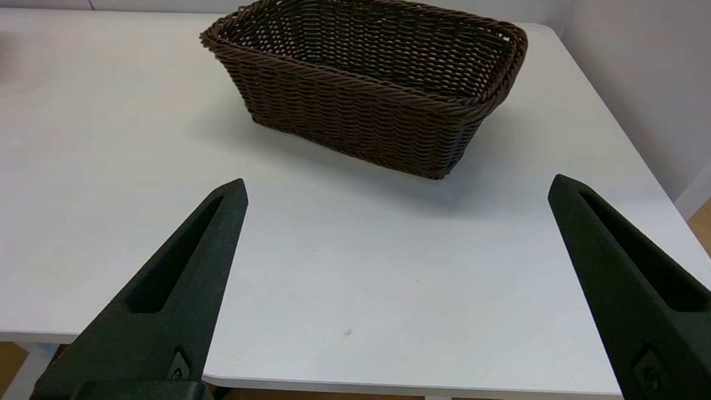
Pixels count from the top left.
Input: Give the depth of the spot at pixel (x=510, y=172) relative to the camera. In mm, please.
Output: Around 396 mm.
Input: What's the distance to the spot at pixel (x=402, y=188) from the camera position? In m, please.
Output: The camera is 0.378 m from the spot at pixel (x=402, y=188).
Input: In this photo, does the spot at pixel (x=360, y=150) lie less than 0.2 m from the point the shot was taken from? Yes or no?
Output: No.
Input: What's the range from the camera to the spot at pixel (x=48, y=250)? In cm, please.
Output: About 32.4 cm.
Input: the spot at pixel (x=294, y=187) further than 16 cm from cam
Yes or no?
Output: Yes.
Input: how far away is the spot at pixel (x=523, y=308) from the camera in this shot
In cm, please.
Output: Estimated at 28.5 cm.
